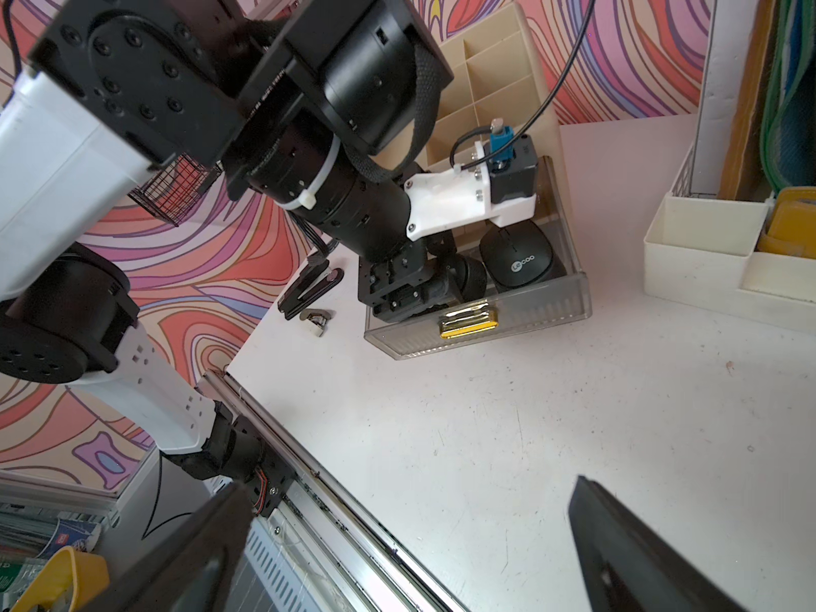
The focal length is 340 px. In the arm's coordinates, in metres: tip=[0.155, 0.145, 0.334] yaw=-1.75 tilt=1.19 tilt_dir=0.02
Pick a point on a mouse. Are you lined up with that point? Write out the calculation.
Mouse: pixel (520, 260)
Spot straight below the gripper: (563, 573)
Gap right in the image ≈ 0.036 m, after correcting for the viewing angle (in raw pixels, the point is left of the landing spot)
Gap up in the image ≈ 0.200 m
Image right, in the arm's axes = (cos(yaw), sin(yaw)) = (cos(-1.75), sin(-1.75)) = (-0.178, -0.984)
Image up, in the arm's axes = (-sin(yaw), cos(yaw)) = (0.984, -0.178)
Move = gap right · image right + gap up · image up = 0.036 · (-0.178, -0.984) + 0.200 · (0.984, -0.178) = (0.190, -0.071) m
Goal = tip + move = (0.155, 0.145) + (0.190, -0.071) = (0.345, 0.074) m
Length of the move = √(0.190² + (-0.071)²) = 0.203 m
Lined up (within 0.02 m)? 0.203 ≥ 0.02, so no
